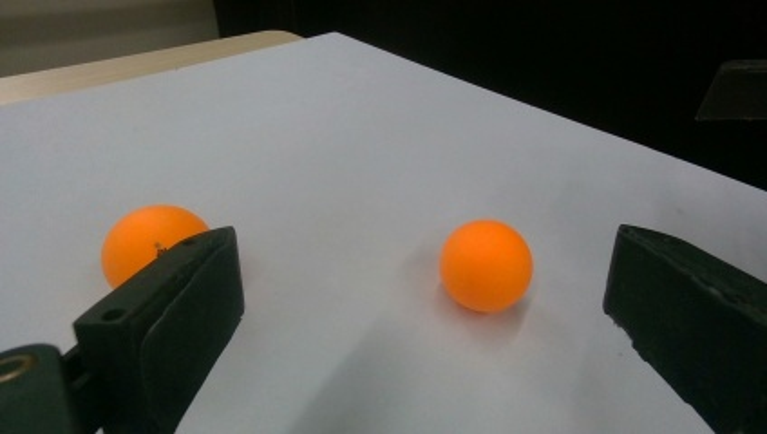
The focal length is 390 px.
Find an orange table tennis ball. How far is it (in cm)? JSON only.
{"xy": [485, 261], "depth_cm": 15.7}
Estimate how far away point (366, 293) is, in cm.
18.1
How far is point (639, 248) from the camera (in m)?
0.076
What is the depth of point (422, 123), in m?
0.313
